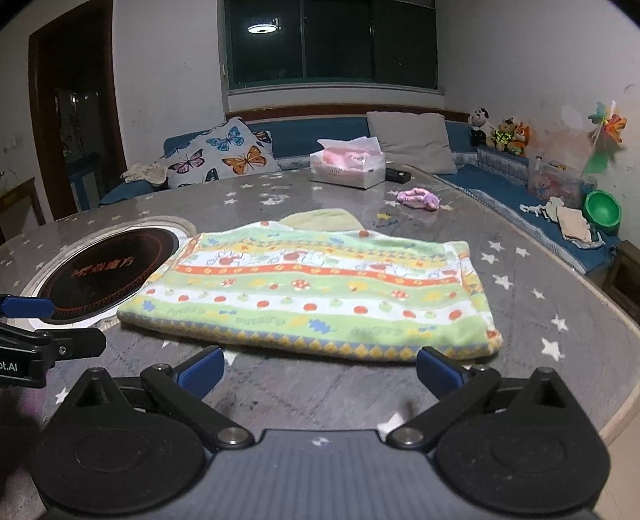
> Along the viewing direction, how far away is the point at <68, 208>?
183.9 cm
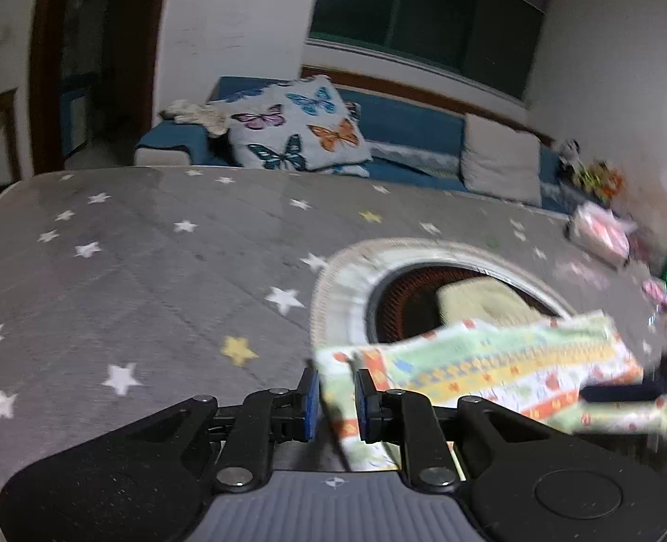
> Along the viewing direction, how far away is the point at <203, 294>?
23.7 cm
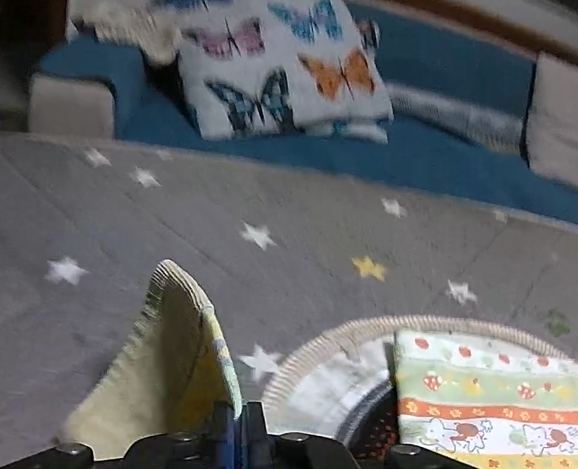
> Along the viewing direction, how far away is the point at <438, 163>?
146.0 cm
